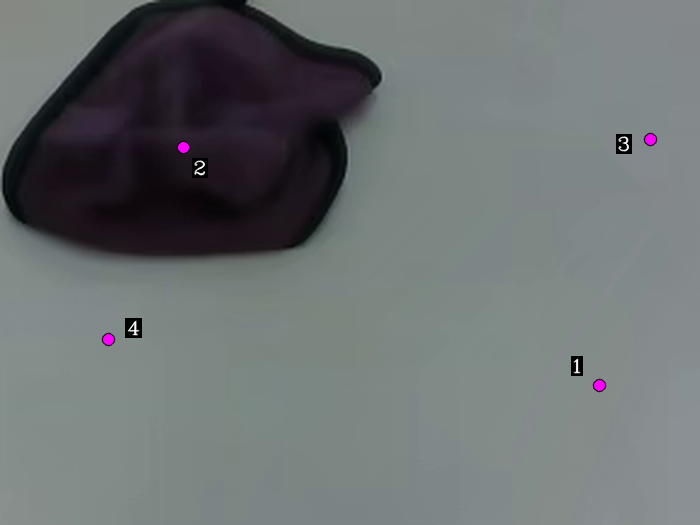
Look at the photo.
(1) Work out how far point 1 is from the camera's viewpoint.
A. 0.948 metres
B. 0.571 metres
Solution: B.
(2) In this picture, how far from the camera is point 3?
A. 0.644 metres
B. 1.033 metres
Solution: A.
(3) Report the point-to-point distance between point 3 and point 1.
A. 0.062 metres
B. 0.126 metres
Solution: B.
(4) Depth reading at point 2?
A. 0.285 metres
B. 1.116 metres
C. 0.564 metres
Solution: C.
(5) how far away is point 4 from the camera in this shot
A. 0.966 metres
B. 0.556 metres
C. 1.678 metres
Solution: B.
